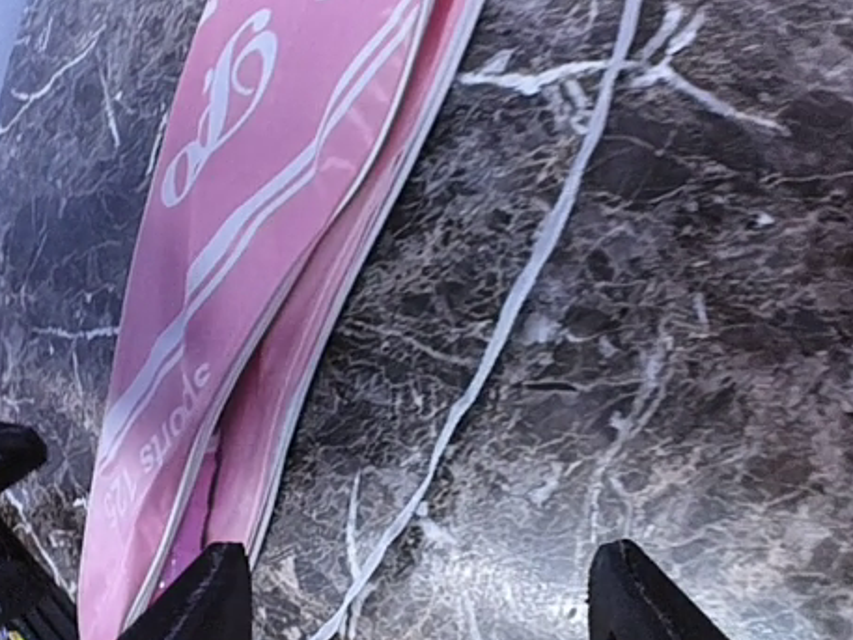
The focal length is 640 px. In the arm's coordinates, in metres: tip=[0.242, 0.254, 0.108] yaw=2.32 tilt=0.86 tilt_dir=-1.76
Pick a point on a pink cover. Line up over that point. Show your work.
Pink cover: pixel (299, 58)
Going straight down, the gripper lands at: (614, 486)
Gap right in the picture: about -0.116 m
Gap up in the picture: about 0.166 m
Picture right, in the arm's axes = (cos(yaw), sin(yaw)) = (cos(2.32), sin(2.32)) = (-0.681, 0.732)
Picture up, in the arm's axes = (-sin(yaw), cos(yaw)) = (-0.732, -0.681)
Move = gap right * picture right + gap up * picture up = -0.116 * (-0.681, 0.732) + 0.166 * (-0.732, -0.681) = (-0.043, -0.198) m
Goal = tip + move = (0.242, 0.254) + (-0.043, -0.198) = (0.199, 0.056) m
Length of the move = sqrt((-0.043)^2 + (-0.198)^2) = 0.203 m
Lined up before the move (within 0.02 m)? 0.203 >= 0.02, so no
